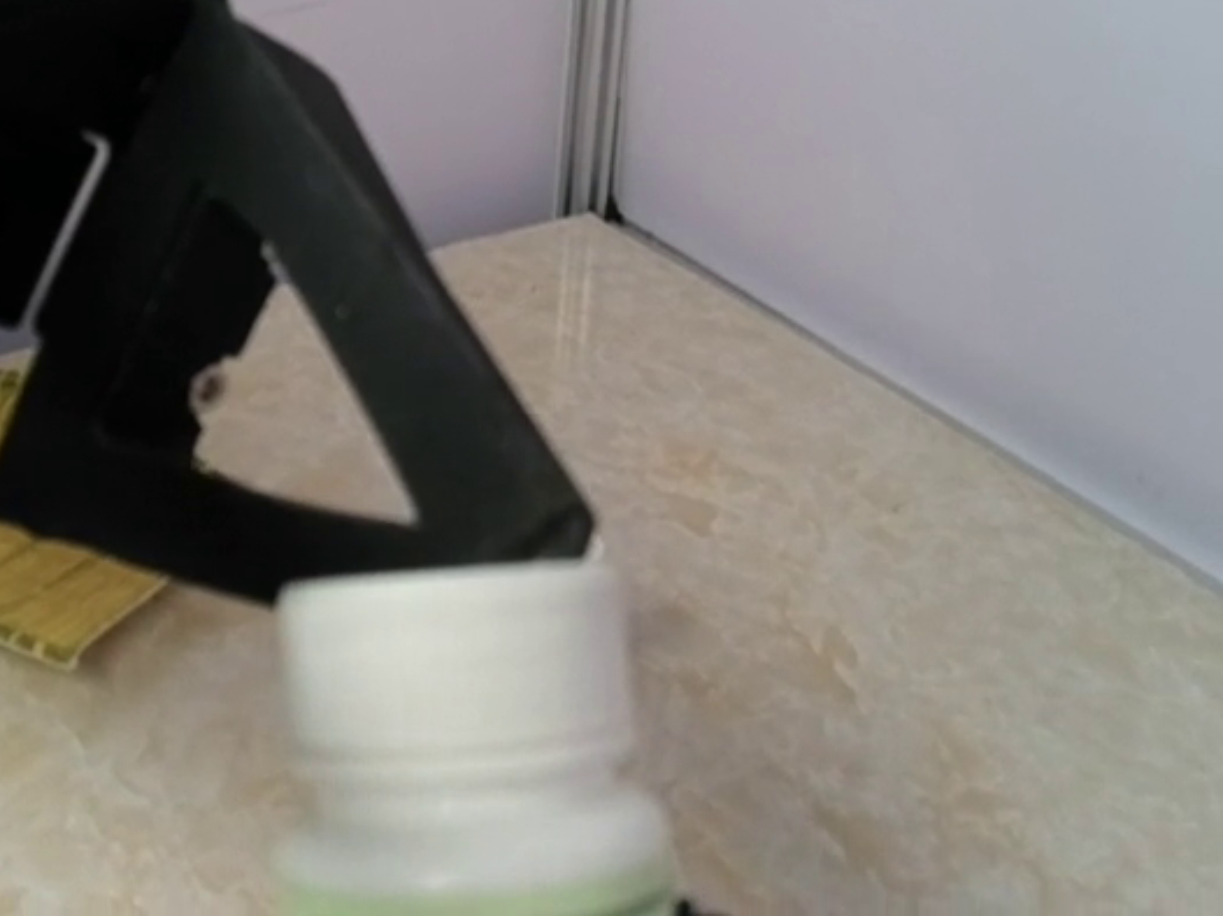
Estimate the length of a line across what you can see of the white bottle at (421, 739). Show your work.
Real span ≈ 2.3 cm
Endpoints: (294, 739), (631, 739)
Span in pixels = 631 - 294 = 337 px
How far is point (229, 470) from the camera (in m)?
0.615
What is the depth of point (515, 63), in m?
0.898
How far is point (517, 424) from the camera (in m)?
0.100
